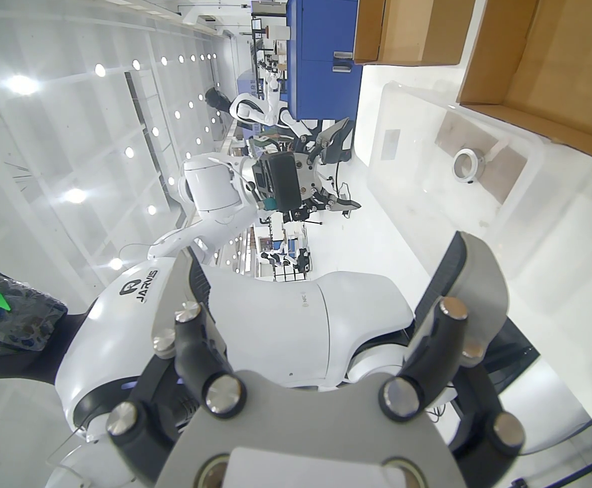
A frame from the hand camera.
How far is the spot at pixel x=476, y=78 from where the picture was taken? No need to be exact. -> about 25 cm
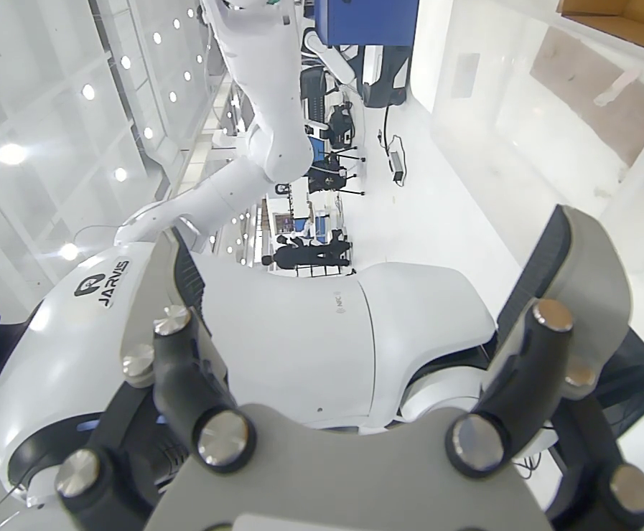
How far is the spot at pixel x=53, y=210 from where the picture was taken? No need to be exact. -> about 437 cm
